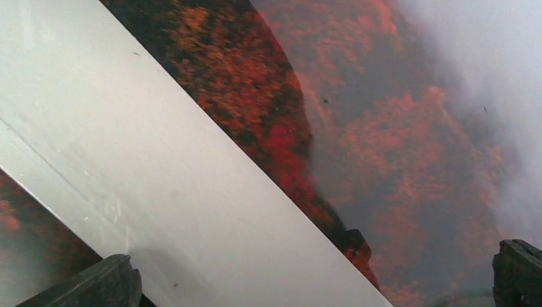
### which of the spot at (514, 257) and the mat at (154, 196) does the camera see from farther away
The mat at (154, 196) is the more distant one.

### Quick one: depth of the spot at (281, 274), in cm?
About 11.2 centimetres.

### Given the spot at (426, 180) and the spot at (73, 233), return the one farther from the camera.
Looks like the spot at (426, 180).

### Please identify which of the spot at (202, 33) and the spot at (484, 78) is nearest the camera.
The spot at (202, 33) is nearer the lens.

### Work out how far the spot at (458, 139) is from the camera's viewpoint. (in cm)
I'd say 13.7 centimetres.

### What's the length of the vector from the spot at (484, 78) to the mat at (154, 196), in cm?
I get 14.2 centimetres.

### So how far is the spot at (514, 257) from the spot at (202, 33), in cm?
Around 11.2 centimetres.

